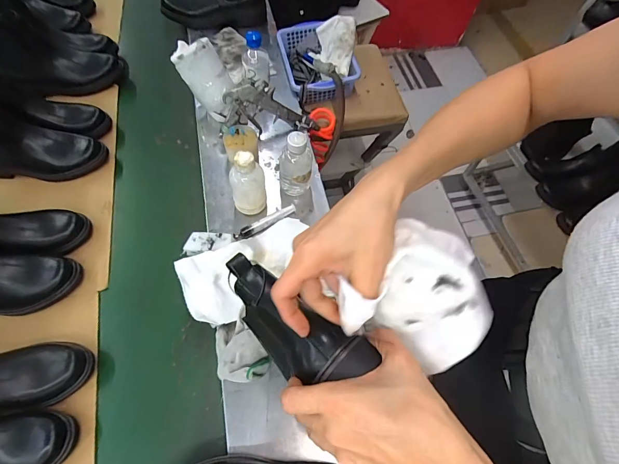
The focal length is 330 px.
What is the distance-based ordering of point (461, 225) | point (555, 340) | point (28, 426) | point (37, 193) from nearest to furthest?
1. point (555, 340)
2. point (28, 426)
3. point (37, 193)
4. point (461, 225)

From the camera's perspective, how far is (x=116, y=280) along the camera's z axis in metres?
0.587

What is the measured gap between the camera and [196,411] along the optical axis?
49.6cm

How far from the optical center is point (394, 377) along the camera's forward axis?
241mm

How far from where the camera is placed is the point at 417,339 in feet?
0.925

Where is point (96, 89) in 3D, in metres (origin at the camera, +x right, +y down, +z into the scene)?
(-0.500, -0.337, 0.783)

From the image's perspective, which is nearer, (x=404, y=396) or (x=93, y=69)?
(x=404, y=396)

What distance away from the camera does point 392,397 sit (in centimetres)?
22.8

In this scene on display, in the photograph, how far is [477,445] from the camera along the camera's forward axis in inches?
8.31

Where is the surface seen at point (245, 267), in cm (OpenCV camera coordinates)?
(-6.1, 3.4, 31.8)

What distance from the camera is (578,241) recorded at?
23.1 centimetres

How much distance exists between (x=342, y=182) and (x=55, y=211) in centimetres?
118.1

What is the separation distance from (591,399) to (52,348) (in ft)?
2.047

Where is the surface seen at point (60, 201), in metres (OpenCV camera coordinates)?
(-0.485, -0.059, 0.649)

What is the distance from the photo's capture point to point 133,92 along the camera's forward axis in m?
0.812

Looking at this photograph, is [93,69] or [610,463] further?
[93,69]

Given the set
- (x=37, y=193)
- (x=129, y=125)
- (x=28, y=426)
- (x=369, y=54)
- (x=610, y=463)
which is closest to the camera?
(x=610, y=463)

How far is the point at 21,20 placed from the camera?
2.232 feet

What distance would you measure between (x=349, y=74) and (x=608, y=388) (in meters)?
0.766

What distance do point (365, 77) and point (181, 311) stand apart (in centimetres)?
71.6

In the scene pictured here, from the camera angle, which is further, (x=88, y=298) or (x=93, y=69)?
(x=93, y=69)

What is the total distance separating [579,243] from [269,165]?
0.542 metres

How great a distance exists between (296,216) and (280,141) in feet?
0.649
